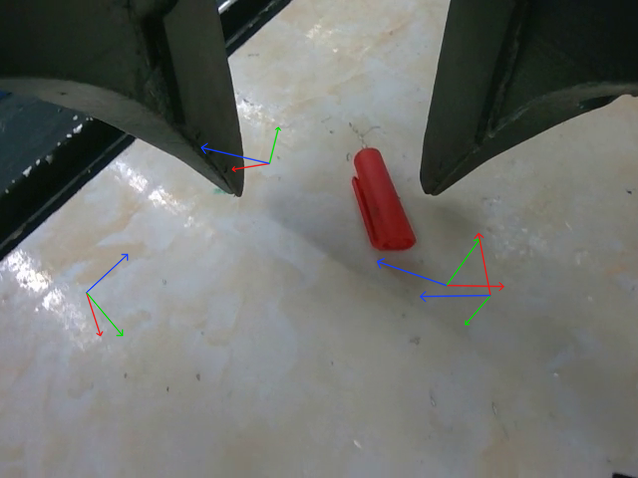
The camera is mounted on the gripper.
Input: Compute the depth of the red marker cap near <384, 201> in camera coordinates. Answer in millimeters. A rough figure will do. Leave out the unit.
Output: 156
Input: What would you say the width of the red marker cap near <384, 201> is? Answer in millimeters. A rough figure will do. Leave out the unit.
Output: 15
